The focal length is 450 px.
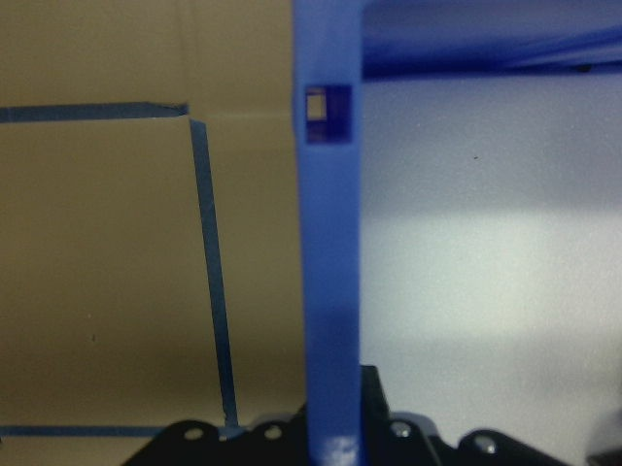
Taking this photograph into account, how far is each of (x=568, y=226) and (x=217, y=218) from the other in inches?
9.06

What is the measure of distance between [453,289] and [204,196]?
179 millimetres

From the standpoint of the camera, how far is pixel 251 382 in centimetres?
33.2

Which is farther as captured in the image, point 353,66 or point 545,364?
point 545,364

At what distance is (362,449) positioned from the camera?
0.360 ft

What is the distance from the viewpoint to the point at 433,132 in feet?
0.92

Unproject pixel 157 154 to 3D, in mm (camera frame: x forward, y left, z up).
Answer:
(290, 101, 50)

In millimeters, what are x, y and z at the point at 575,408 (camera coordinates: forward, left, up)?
(328, -191, -129)

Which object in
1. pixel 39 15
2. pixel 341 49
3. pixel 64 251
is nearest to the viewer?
pixel 341 49

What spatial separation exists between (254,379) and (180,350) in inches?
2.28

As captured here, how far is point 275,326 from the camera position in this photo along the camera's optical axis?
0.32m

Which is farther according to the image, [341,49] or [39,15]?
[39,15]

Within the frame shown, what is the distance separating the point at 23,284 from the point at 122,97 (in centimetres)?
15.4

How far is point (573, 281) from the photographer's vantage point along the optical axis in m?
0.30

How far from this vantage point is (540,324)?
1.021 feet

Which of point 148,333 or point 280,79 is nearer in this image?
point 280,79

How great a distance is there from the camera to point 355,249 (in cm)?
8.8

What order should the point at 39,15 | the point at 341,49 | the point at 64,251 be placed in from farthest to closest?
the point at 64,251 > the point at 39,15 > the point at 341,49

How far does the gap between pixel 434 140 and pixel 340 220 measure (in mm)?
214

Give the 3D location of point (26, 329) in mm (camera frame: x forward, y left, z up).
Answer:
(329, 212, -72)

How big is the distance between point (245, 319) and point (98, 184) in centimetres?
13.4

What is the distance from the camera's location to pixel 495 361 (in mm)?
320

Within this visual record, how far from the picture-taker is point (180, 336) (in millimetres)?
325
